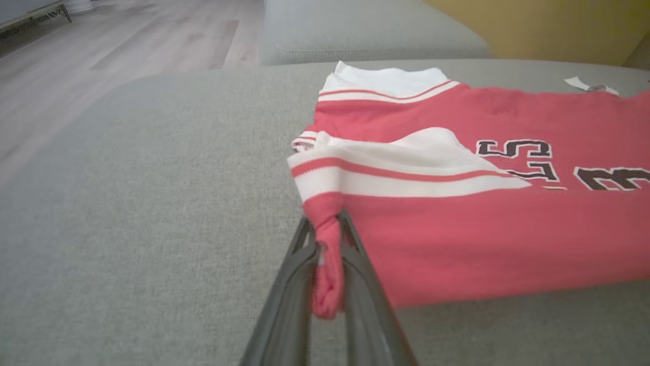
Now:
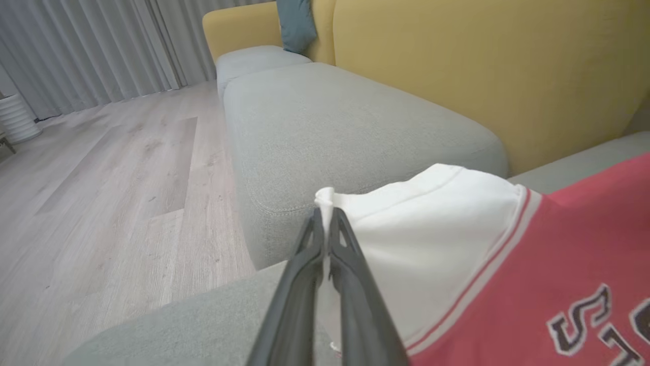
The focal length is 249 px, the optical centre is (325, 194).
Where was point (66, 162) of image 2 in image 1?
[117, 36]
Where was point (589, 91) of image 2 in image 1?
[573, 11]
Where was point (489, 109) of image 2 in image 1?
[493, 25]
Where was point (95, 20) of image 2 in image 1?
out of view
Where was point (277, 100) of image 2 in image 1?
out of view
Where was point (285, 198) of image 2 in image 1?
[295, 42]
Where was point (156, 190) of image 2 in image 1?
[193, 69]
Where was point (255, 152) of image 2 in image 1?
[283, 17]
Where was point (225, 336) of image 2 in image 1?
[235, 69]
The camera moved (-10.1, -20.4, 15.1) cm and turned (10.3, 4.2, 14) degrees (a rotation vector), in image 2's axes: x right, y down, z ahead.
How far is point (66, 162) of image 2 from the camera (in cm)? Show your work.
Same point in image 1: (117, 36)
Lens distortion: too large to triangulate
Estimated depth ≈ 152.3 cm
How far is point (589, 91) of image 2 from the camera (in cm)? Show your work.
Same point in image 1: (573, 11)
Lens distortion: too large to triangulate
Estimated depth ≈ 42.2 cm
